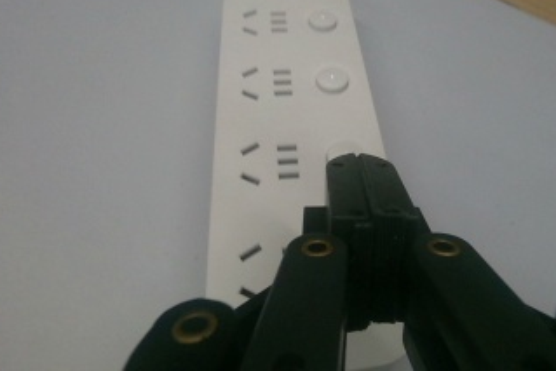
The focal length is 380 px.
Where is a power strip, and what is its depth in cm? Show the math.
Pixel: (295, 84)
Edge pixels: (217, 135), (382, 145)
Apparent size = √((382 - 217)² + (145 - 135)²) = 165 px
Real size ≈ 6.6 cm
Distance from the camera = focal length × real size / apparent size = 380 × 6.6 / 165 = 15.2 cm
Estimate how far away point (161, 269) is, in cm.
14.9
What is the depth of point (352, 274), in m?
0.07
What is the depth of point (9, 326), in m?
0.13
